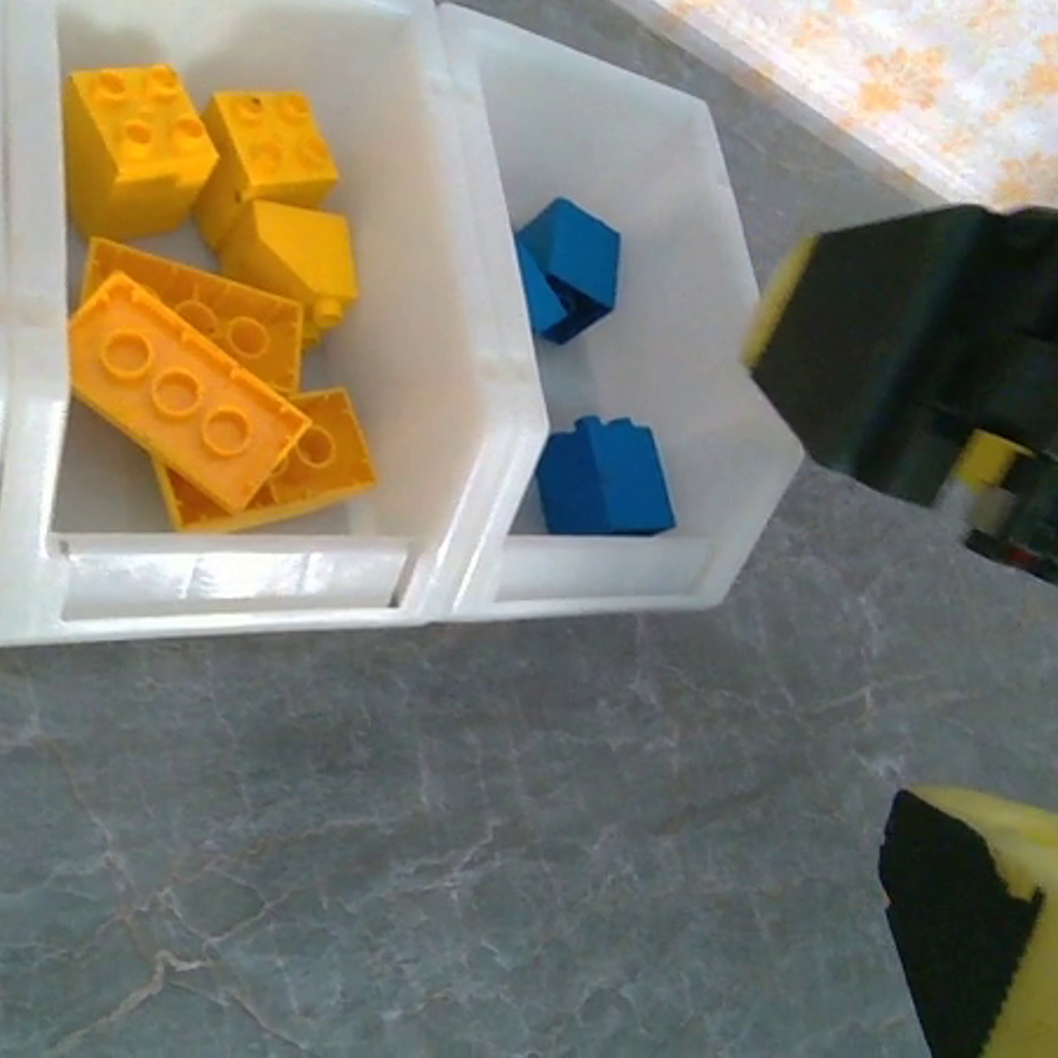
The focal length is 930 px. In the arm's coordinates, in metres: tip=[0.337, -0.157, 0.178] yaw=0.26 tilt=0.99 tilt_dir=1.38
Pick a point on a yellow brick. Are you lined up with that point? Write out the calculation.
Yellow brick: pixel (139, 153)
Spot straight below the gripper: (55, 864)
Gap right in the picture ≈ -0.014 m (as if seen from straight overhead; perspective puts the point's pixel right of the landing spot)
Gap up in the picture ≈ 0.178 m
Picture right, in the arm's axes = (cos(yaw), sin(yaw)) = (cos(0.26), sin(0.26)) = (0.966, 0.257)
Picture up, in the arm's axes = (-sin(yaw), cos(yaw)) = (-0.257, 0.966)
Move = gap right × picture right + gap up × picture up = -0.014 × (0.966, 0.257) + 0.178 × (-0.257, 0.966) = (-0.059, 0.168) m
New position = tip + move = (0.337, -0.157) + (-0.059, 0.168) = (0.278, 0.011) m
Length of the move = √((-0.059)² + 0.168²) = 0.178 m
Lined up (within 0.02 m)? 0.178 ≥ 0.02, so no
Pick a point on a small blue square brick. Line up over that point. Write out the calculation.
Small blue square brick: pixel (578, 249)
Spot straight below the gripper: (55, 864)
Gap right in the picture ≈ 0.149 m
Gap up in the picture ≈ 0.215 m
Picture right, in the arm's axes = (cos(yaw), sin(yaw)) = (cos(0.26), sin(0.26)) = (0.966, 0.257)
Picture up, in the arm's axes = (-sin(yaw), cos(yaw)) = (-0.257, 0.966)
Move = gap right × picture right + gap up × picture up = 0.149 × (0.966, 0.257) + 0.215 × (-0.257, 0.966) = (0.089, 0.246) m
New position = tip + move = (0.337, -0.157) + (0.089, 0.246) = (0.426, 0.089) m
Length of the move = √(0.089² + 0.246²) = 0.262 m
Lined up already (within 0.02 m)? 0.262 ≥ 0.02, so no
